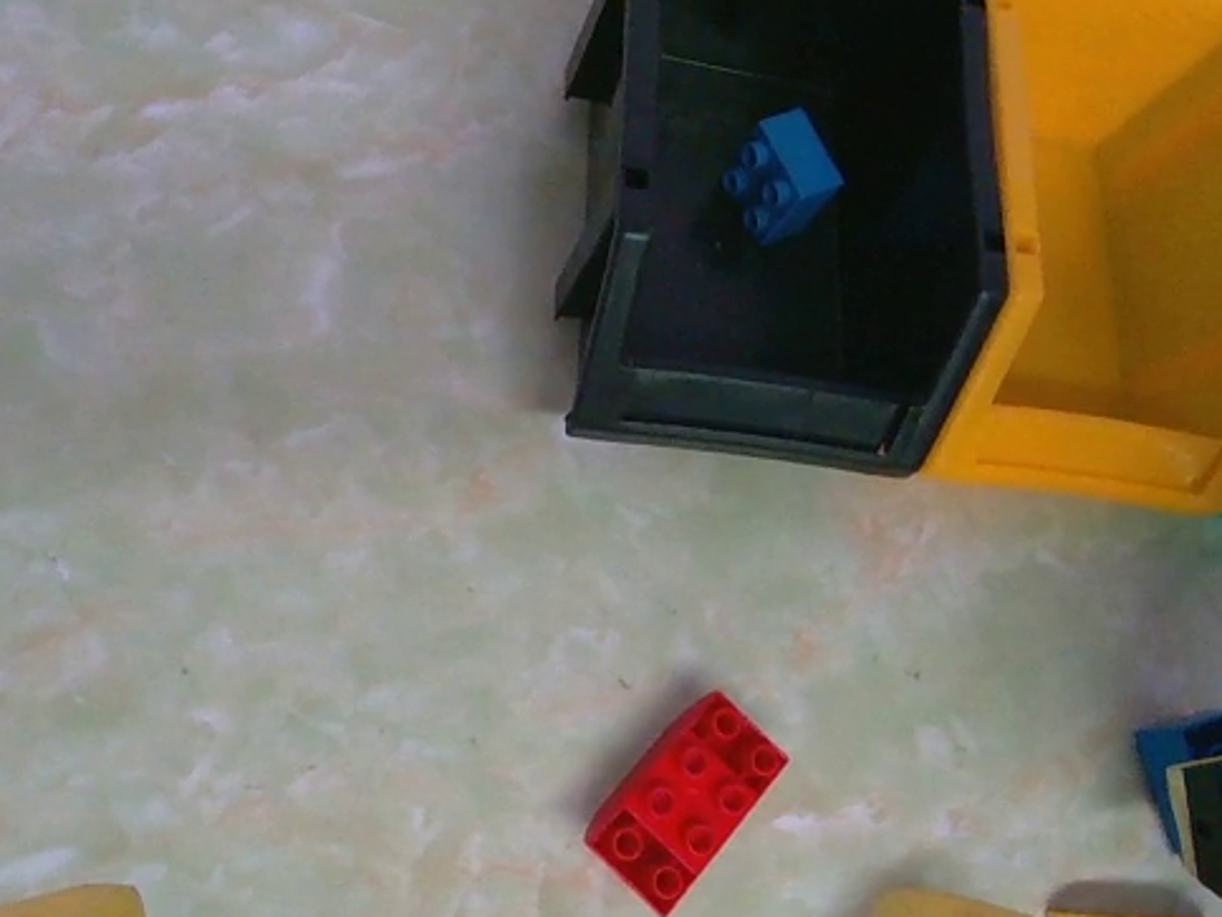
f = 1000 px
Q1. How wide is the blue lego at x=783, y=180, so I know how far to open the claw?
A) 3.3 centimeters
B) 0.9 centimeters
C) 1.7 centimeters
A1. A) 3.3 centimeters

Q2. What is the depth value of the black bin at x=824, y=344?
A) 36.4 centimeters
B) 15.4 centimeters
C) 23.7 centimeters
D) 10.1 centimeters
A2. A) 36.4 centimeters

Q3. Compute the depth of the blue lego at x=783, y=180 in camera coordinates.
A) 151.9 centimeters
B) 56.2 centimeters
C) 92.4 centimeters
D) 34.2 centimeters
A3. D) 34.2 centimeters

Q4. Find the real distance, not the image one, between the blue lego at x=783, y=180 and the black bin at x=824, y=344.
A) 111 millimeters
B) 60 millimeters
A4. B) 60 millimeters

